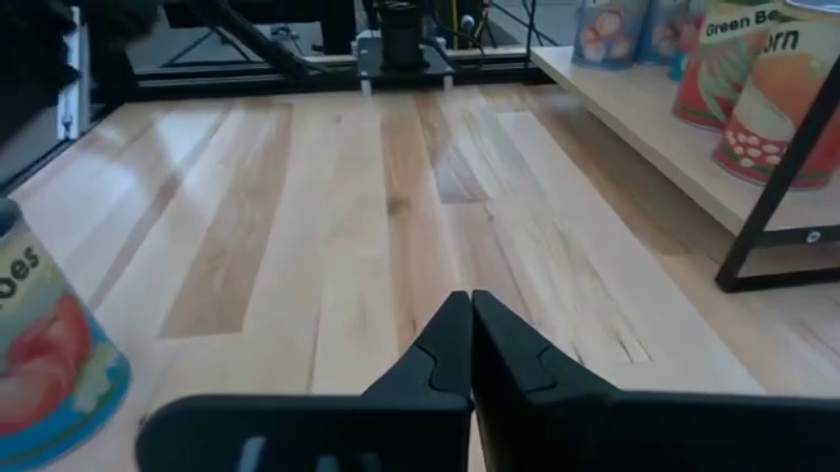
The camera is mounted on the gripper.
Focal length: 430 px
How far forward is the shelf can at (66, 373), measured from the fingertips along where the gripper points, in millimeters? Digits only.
49
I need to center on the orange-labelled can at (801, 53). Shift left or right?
right
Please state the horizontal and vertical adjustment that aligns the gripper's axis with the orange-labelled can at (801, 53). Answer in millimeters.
197 right and 70 up
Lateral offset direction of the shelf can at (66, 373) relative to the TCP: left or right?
left
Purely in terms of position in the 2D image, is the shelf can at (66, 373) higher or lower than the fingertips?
lower
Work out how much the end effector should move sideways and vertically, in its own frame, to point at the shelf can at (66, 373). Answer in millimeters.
159 left and 58 down
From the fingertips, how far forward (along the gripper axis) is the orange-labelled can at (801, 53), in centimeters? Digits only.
16.0
